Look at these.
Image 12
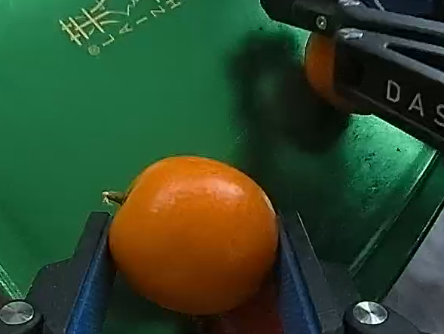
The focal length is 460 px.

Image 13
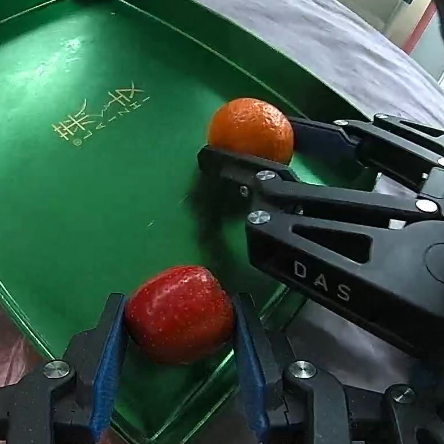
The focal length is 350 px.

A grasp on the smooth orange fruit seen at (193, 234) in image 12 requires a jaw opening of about 0.037 meters.
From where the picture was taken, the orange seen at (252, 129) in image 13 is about 0.155 meters away.
